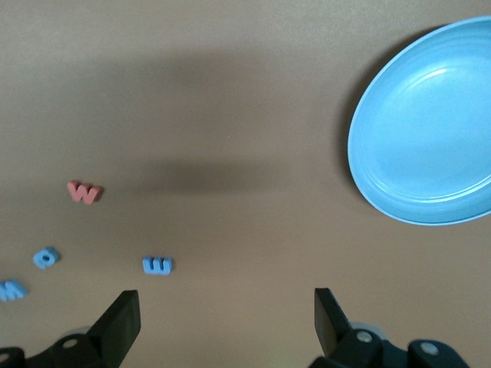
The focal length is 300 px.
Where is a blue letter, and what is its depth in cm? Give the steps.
Location: (158, 264)
Edges: (142, 265), (172, 266)
Span in the image = sqrt((172 - 142)^2 + (266 - 265)^2) = 30 px
Physical span ≈ 4.0 cm
Depth = focal length * physical span / span in the image = 300 * 4.0 / 30 = 40.0 cm
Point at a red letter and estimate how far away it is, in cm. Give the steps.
Location: (84, 192)
Edges: (67, 189), (99, 196)
Span in the image = sqrt((99 - 67)^2 + (196 - 189)^2) = 33 px
Physical span ≈ 3.7 cm
Depth = focal length * physical span / span in the image = 300 * 3.7 / 33 = 33.6 cm
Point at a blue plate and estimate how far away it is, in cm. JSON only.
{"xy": [426, 130], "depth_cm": 29.1}
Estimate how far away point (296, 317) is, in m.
0.425
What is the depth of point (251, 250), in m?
0.378
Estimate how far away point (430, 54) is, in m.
0.259
